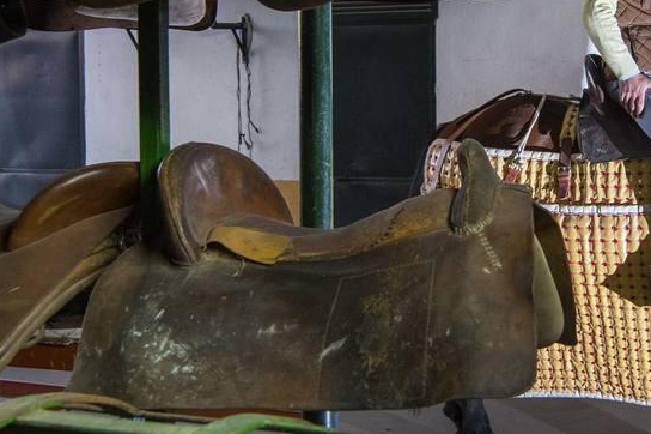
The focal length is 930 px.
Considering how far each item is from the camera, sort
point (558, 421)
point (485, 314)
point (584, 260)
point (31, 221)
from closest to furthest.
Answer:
point (485, 314) → point (31, 221) → point (584, 260) → point (558, 421)

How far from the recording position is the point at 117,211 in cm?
161

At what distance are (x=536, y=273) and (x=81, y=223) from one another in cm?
71

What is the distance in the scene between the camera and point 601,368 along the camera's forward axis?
10.6 feet

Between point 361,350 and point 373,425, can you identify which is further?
point 373,425

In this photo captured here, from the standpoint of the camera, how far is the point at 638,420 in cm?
399

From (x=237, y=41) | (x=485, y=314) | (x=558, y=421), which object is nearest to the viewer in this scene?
(x=485, y=314)

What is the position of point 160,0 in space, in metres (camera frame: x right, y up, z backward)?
(-0.28, 0.38, -1.69)

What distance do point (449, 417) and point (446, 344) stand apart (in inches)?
105

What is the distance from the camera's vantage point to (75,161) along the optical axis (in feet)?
20.5

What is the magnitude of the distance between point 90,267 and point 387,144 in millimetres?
3936

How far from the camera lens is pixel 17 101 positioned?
648cm

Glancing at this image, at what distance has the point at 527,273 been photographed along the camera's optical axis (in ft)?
4.25

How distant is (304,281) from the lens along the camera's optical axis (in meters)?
1.41

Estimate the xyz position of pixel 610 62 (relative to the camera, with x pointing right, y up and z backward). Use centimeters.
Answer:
(92, 50, -289)

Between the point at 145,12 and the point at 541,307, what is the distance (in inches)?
32.9

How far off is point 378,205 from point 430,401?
4.28 metres

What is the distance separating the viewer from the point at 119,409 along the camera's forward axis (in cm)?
118

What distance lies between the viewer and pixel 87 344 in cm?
139

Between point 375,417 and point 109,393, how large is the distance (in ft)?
10.1

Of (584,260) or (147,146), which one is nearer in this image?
(147,146)

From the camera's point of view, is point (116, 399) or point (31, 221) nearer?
point (116, 399)

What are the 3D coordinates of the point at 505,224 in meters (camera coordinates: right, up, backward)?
(0.27, -0.01, -1.36)
